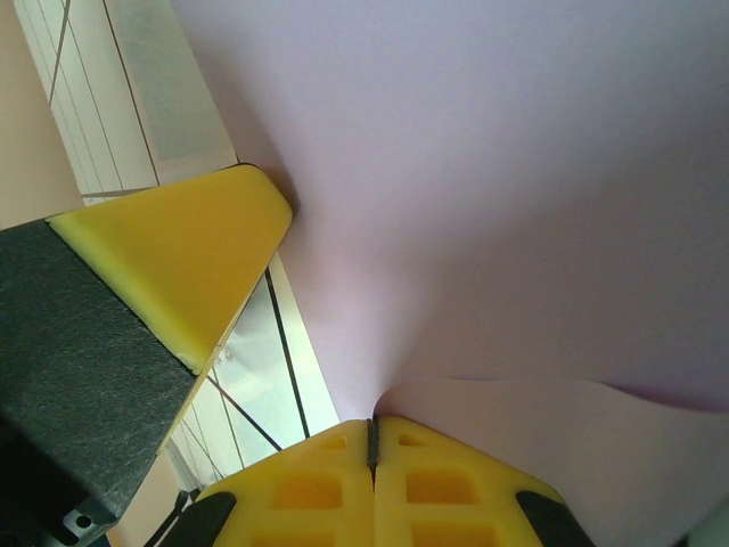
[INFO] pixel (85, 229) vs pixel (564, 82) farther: pixel (85, 229)
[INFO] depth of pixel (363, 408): 10 cm
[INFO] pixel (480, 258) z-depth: 6 cm
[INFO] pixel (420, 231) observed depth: 7 cm
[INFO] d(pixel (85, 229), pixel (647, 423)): 8 cm
